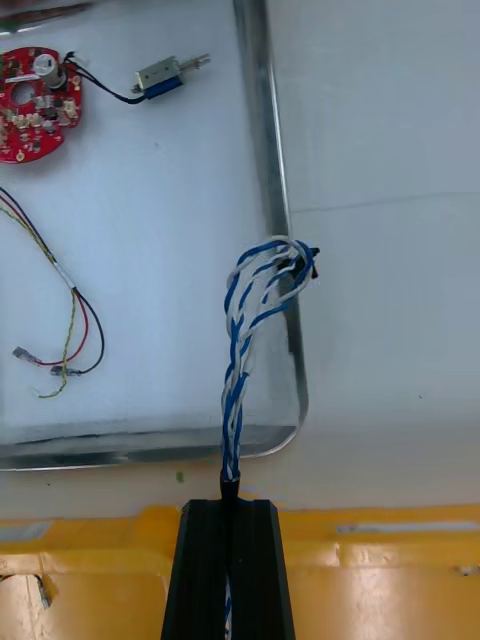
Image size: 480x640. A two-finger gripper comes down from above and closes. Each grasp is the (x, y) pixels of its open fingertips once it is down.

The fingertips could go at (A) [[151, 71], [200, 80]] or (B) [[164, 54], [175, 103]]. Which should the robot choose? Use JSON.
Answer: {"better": "B", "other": "finger_hits_object"}

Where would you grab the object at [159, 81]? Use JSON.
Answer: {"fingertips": [[167, 52], [184, 99]]}

